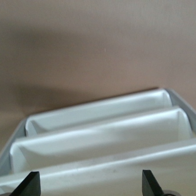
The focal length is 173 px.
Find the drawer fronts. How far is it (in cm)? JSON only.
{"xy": [101, 133], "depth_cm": 25.3}
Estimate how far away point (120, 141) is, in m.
0.256
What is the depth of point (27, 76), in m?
0.290
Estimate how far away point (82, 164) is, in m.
0.197
